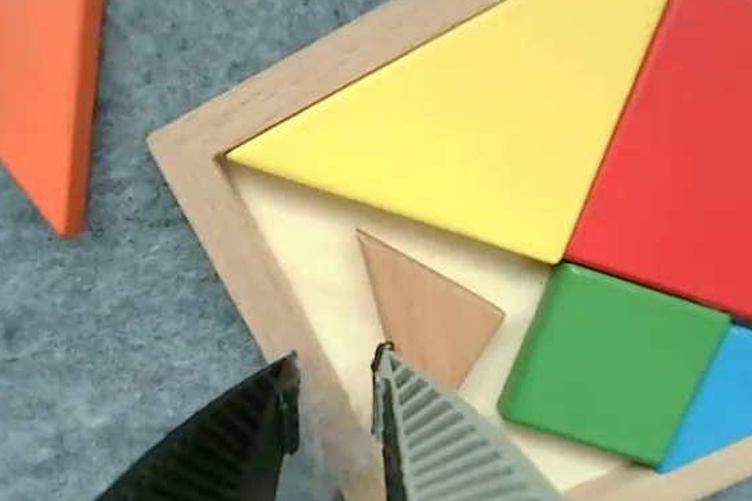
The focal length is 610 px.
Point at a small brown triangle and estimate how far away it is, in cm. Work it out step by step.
Location: (429, 312)
Edges: (392, 341), (433, 270)
Size in pixels = √((433 − 392)² + (341 − 270)²) = 82 px
Actual size ≈ 1.7 cm
Depth = focal length × actual size ÷ size in pixels = 610 × 1.7 ÷ 82 = 12.6 cm
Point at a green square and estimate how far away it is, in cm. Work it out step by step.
Location: (608, 357)
Edges: (527, 337), (693, 391)
Size in pixels = √((693 − 527)² + (391 − 337)²) = 175 px
Actual size ≈ 3.6 cm
Depth = focal length × actual size ÷ size in pixels = 610 × 3.6 ÷ 175 = 12.5 cm
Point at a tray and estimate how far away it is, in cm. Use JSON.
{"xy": [200, 191], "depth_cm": 11.9}
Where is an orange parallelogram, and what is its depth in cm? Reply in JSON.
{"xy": [27, 69], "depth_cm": 11.4}
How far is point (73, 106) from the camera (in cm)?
11.6
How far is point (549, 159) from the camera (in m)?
0.12
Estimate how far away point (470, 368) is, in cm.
12.8
